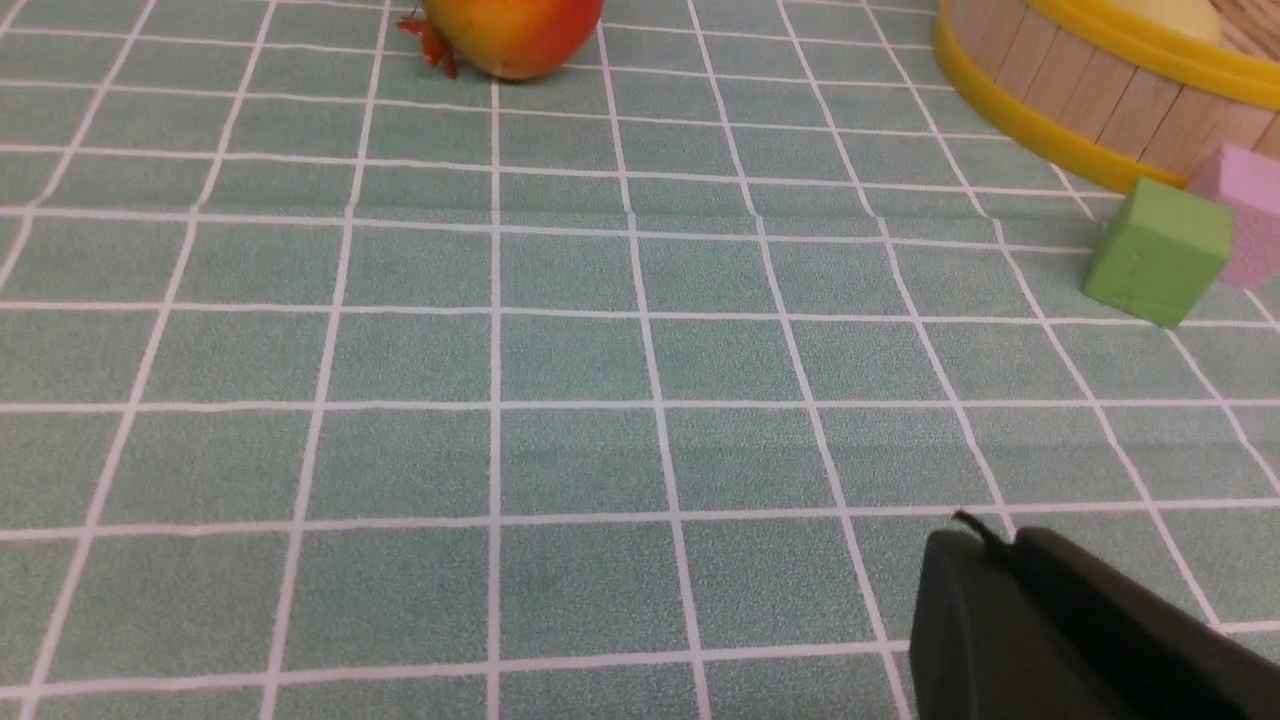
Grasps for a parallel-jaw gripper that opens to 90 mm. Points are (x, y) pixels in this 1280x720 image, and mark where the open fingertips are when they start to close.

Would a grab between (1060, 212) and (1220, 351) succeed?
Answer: Yes

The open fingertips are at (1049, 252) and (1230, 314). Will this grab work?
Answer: Yes

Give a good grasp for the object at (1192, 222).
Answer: [[1062, 243], [1219, 302]]

